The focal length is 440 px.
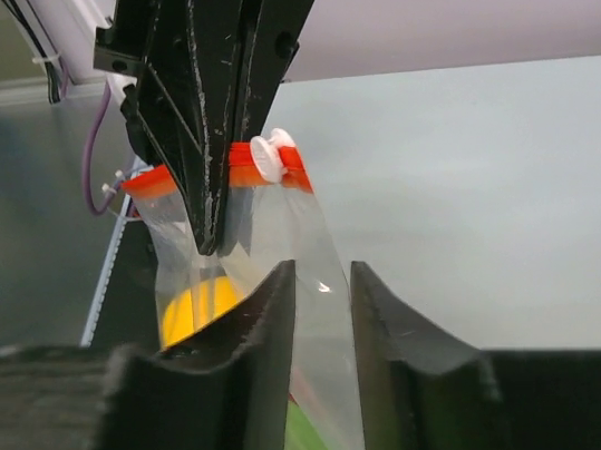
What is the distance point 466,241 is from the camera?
487mm

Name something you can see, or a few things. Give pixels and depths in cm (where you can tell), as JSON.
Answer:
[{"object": "lemon", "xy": [191, 306]}, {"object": "slider", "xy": [269, 158], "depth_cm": 14.7}]

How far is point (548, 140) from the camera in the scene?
57.9 cm

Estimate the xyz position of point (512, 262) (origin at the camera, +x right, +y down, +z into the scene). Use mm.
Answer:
(232, 41, 463)

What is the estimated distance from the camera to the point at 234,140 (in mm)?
182

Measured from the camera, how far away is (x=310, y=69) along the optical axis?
2.511 feet

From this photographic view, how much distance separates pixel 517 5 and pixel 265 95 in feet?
2.215

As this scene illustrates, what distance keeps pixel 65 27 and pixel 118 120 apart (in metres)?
0.172

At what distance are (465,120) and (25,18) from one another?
0.696 m

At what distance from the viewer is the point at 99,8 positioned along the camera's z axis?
0.442 metres

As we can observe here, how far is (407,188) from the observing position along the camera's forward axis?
1.790 ft

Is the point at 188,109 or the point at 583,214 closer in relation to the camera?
the point at 188,109

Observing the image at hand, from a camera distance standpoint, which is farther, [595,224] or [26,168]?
[26,168]

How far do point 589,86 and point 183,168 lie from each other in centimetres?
69.4

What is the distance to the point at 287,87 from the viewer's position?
0.739m

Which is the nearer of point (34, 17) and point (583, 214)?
point (583, 214)

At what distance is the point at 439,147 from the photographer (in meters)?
0.593

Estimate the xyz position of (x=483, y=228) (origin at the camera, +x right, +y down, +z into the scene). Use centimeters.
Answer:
(21.3, 0.5, 49.6)
